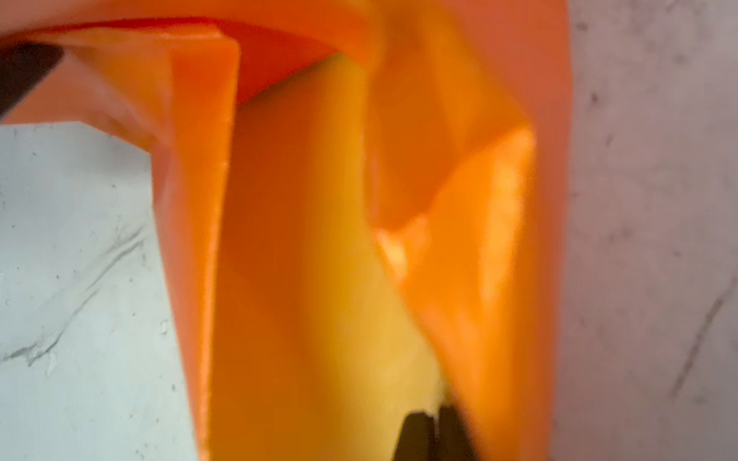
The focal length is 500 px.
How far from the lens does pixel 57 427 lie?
211mm

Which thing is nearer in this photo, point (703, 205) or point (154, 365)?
point (703, 205)

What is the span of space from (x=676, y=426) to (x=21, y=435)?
0.794 ft

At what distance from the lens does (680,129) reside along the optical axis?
74 millimetres

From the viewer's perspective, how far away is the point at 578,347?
0.287ft

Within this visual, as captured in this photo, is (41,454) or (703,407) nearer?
(703,407)

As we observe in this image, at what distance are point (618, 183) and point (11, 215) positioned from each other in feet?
0.801

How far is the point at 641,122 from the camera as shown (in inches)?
3.03

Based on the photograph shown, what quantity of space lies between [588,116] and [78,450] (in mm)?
201

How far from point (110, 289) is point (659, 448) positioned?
0.553ft

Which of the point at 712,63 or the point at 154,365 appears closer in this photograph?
the point at 712,63

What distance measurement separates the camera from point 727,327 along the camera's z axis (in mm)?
73

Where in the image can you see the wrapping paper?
[468, 256]

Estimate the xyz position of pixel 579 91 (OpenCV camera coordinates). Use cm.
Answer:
(3.7, -2.3, 8.3)

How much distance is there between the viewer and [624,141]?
79mm

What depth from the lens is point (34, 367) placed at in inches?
8.75

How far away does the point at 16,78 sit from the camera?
0.090m

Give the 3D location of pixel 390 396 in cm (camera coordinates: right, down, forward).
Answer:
(0.6, 3.2, 11.5)
